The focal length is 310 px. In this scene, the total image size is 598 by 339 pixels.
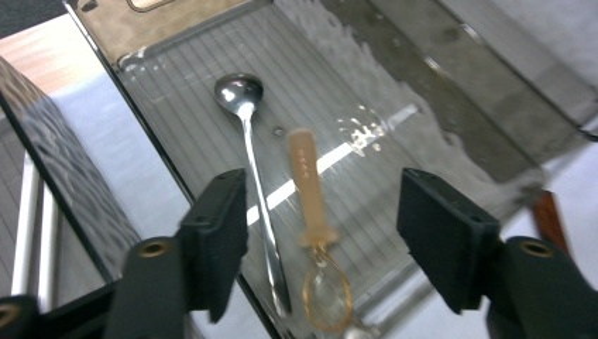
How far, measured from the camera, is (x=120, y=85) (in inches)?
9.47

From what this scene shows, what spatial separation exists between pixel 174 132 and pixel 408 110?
18.6cm

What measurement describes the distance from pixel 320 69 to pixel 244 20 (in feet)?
0.277

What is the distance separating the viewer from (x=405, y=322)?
0.635ft

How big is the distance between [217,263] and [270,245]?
13.6 centimetres

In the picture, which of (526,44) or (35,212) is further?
(526,44)

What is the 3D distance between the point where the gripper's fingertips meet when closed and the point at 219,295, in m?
0.055

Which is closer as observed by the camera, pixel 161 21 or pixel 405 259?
pixel 405 259

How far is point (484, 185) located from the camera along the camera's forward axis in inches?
9.19

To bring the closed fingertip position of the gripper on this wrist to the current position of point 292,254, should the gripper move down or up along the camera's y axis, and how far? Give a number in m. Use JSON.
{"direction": "down", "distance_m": 0.048}

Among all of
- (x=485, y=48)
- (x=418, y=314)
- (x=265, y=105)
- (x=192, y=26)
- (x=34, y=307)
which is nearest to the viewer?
(x=34, y=307)

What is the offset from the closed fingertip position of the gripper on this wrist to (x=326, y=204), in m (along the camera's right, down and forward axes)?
(0.010, 0.017, 0.102)

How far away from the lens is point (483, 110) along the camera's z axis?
0.848 ft

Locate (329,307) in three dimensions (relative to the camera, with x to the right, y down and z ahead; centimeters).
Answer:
(1.9, 8.6, 19.1)

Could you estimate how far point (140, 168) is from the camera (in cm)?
21.6

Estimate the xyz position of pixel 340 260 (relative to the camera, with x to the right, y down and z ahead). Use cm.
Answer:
(2.7, 6.0, 20.3)

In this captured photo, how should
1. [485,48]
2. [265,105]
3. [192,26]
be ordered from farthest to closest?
[485,48] → [192,26] → [265,105]

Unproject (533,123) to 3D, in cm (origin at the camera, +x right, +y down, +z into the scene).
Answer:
(20.0, -3.9, 25.8)

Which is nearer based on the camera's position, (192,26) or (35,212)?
(35,212)

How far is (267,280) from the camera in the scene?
0.194 m

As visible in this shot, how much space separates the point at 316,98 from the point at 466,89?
0.437 feet

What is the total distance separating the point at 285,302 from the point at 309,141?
10.7 centimetres

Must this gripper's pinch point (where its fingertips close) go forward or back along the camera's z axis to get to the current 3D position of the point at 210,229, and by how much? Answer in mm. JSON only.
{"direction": "back", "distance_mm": 47}

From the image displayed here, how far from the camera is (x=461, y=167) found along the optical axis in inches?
9.36

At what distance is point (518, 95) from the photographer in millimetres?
268

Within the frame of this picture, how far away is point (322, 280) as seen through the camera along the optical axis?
7.70 inches

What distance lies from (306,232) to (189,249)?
0.140m
